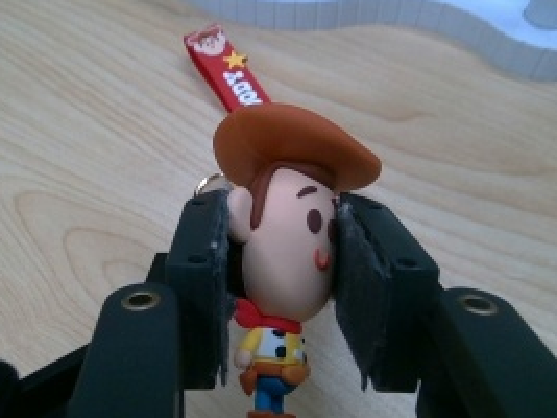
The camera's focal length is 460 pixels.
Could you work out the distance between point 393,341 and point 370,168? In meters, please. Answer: Approx. 0.04 metres
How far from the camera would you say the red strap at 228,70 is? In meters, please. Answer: Approx. 0.19 metres
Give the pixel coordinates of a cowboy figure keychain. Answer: 286,247
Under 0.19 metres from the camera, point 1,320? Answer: Yes
